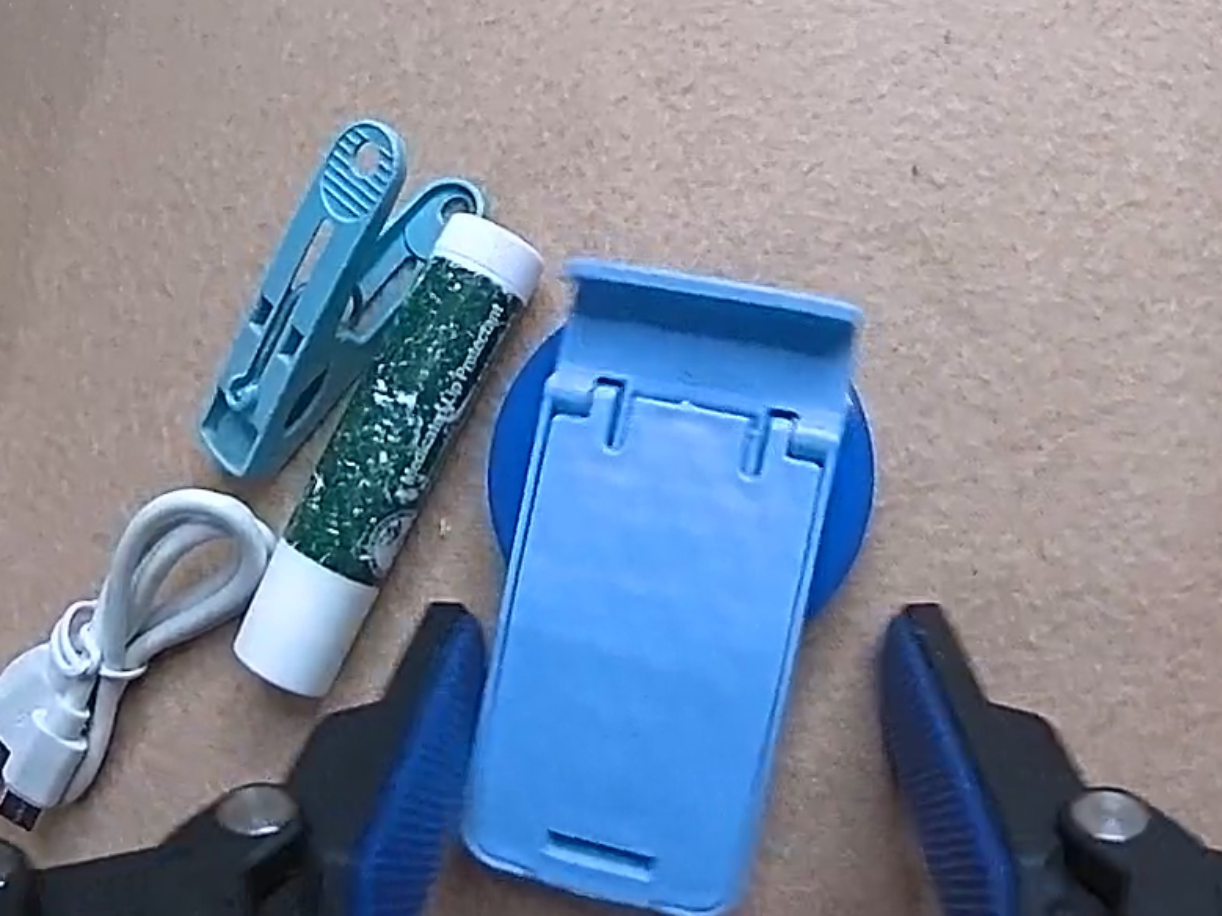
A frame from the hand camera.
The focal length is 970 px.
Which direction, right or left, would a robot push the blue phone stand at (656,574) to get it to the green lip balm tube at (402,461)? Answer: Left.
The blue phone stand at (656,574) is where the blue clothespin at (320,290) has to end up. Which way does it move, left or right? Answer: Right.
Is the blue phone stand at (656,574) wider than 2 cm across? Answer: Yes.
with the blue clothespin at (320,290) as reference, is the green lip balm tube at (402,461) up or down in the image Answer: Down.
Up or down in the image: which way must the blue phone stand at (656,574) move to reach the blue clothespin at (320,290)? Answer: Up.
